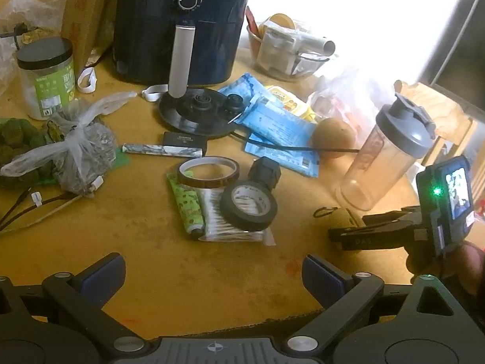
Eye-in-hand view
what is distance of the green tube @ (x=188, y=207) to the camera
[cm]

29.5 centimetres

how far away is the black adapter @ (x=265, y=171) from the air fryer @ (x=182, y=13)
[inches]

9.8 inches

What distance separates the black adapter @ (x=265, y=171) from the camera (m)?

0.337 metres

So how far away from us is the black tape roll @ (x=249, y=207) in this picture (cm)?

30.8 centimetres

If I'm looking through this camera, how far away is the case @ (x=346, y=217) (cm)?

35.6 centimetres

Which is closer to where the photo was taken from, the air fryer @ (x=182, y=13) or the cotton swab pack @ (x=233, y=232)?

The cotton swab pack

